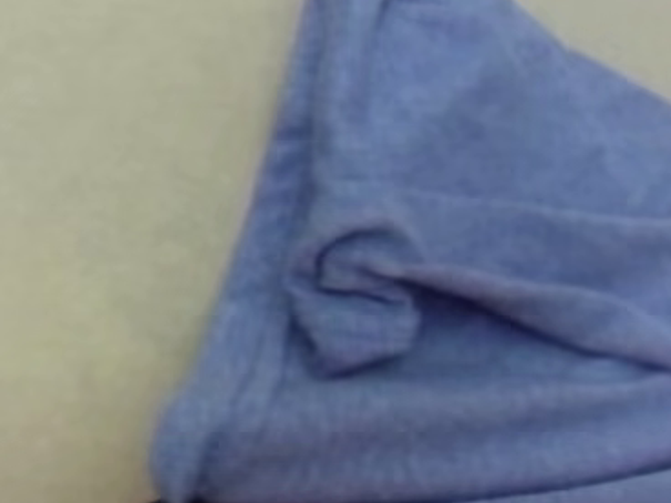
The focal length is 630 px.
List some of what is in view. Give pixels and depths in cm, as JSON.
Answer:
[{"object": "t-shirt", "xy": [547, 396], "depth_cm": 17.4}]

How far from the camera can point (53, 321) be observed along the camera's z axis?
0.518ft

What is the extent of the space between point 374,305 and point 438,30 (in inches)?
4.37

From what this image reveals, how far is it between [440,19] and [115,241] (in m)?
0.14

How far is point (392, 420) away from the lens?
6.08 inches

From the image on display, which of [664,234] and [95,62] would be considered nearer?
[95,62]

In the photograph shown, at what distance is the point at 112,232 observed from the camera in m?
0.17

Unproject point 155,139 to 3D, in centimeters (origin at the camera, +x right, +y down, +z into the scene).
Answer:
(-5.5, -3.6, 19.0)

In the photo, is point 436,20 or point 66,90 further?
point 436,20

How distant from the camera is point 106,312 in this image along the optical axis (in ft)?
0.54

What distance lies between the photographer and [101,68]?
19.3cm

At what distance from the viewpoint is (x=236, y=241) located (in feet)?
0.59

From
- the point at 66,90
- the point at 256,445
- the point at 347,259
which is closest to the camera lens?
the point at 256,445

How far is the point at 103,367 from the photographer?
0.16 m

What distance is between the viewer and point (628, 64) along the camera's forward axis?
314mm

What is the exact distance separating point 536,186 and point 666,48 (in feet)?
0.74

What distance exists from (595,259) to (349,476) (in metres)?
0.12

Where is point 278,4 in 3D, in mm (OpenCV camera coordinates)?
(-18, -96, 231)
